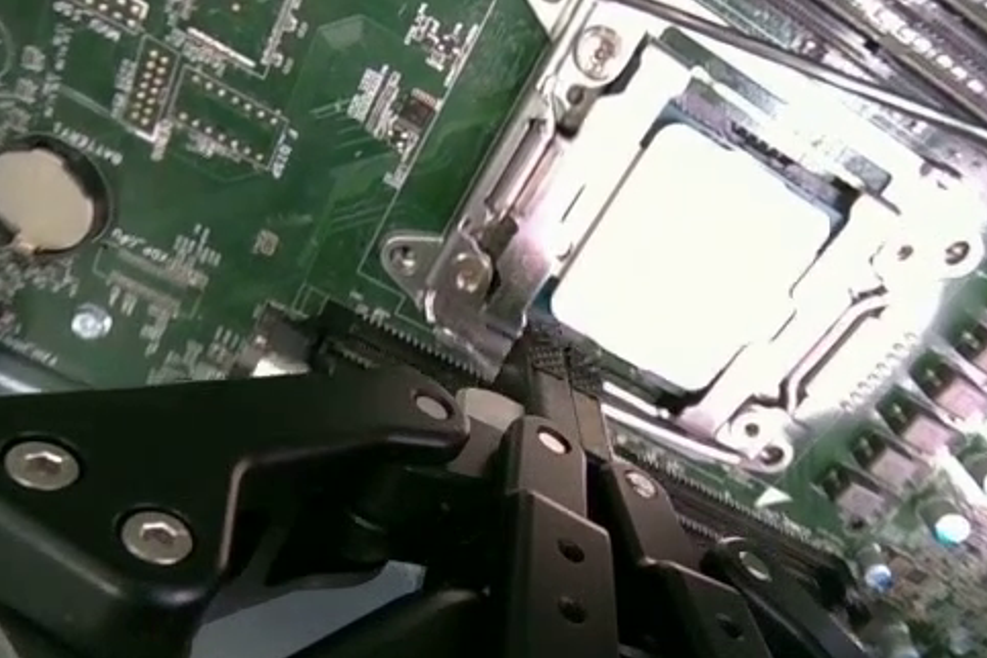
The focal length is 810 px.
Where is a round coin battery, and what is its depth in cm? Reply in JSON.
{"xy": [45, 201], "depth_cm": 15.3}
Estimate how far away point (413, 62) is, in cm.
14.3
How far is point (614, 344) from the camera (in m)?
0.163
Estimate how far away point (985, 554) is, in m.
0.200
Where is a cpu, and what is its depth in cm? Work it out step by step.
Location: (699, 244)
Endpoints: (631, 363), (760, 164)
Size in pixels = √((760 − 631)² + (363 − 164)²) = 237 px
Actual size ≈ 4.4 cm
Depth = focal length × actual size / size in pixels = 810 × 4.4 / 237 = 15.0 cm
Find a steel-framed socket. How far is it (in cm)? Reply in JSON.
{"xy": [507, 201], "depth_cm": 15.0}
